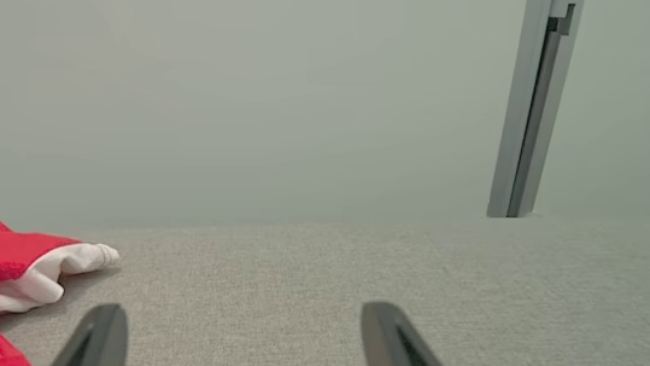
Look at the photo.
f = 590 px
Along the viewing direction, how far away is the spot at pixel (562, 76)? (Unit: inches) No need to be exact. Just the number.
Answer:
31
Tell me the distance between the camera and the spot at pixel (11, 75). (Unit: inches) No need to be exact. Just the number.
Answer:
27
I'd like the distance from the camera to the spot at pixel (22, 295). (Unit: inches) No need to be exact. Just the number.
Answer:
13
